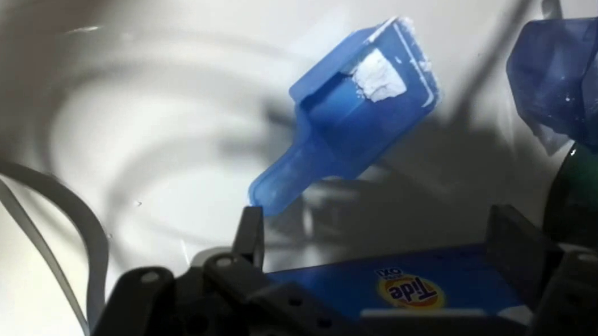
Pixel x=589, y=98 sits 26.5 cm from the camera.
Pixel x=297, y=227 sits 29.5 cm from the camera.
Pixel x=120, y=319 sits 9.2 cm from the camera.
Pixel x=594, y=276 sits 10.7 cm from the camera.
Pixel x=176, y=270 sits 27.2 cm from the camera.
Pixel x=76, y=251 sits 22.6 cm from the camera.
